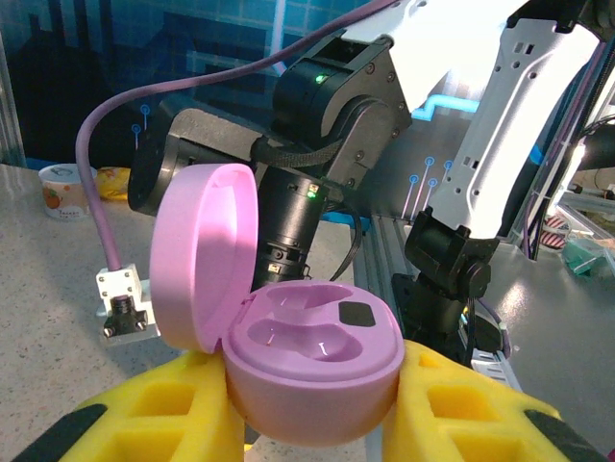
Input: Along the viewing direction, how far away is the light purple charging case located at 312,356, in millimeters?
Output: approximately 74 millimeters
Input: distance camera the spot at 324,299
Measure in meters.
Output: approximately 0.101 meters
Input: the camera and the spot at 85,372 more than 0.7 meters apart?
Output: no
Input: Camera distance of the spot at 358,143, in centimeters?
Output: approximately 21.7 centimeters
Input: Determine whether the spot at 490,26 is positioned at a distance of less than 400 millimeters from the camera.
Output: yes
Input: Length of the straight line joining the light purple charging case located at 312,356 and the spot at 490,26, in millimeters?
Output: approximately 276 millimeters
